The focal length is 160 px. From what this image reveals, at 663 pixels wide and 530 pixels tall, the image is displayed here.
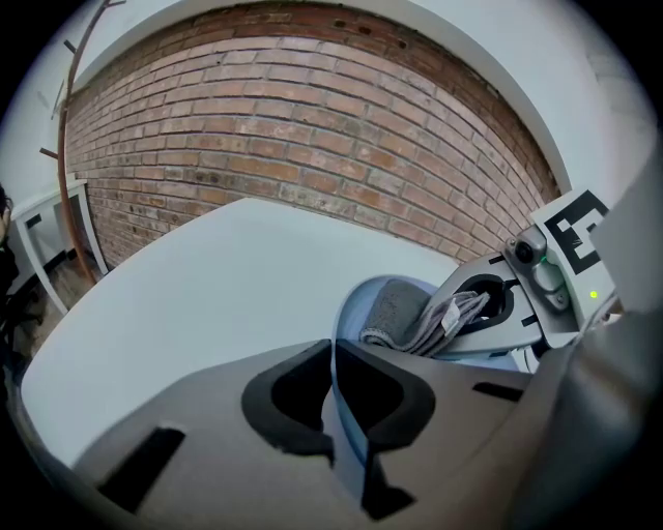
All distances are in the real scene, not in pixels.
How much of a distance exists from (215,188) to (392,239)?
24.49 inches

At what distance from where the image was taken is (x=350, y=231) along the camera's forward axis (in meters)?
0.434

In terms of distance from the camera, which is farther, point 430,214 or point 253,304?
point 430,214

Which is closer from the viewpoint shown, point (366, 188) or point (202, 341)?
point (202, 341)

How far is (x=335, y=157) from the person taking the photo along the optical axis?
402 mm

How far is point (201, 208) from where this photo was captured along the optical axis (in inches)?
17.97

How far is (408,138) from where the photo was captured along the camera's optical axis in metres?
0.366

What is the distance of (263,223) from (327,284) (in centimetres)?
21.4

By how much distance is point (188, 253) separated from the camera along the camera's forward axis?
0.173 meters

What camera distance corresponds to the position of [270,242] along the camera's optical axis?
0.874 ft

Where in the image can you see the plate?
[356,305]

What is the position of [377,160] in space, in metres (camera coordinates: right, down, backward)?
(0.135, -0.304, -0.406)

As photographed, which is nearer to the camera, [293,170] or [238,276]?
[238,276]

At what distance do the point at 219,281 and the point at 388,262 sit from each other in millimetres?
320

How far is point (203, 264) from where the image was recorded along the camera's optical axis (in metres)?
0.170

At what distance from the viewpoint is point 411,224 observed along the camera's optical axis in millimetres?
508

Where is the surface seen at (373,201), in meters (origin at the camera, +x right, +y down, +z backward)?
(0.131, -0.197, -0.469)

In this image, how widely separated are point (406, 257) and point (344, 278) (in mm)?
246
